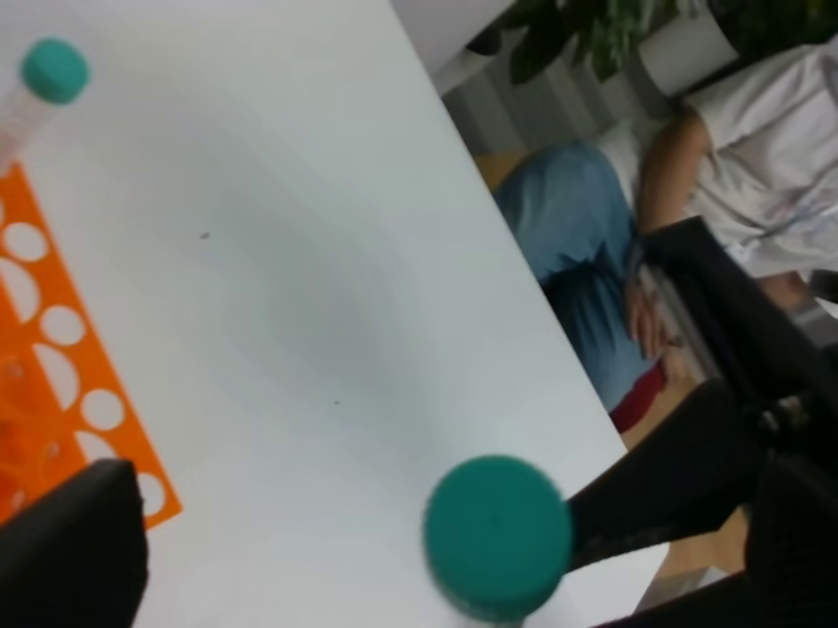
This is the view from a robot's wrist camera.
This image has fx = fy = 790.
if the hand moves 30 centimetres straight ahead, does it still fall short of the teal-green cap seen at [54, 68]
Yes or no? no
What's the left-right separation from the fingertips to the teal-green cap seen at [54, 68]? left by 11.9 centimetres
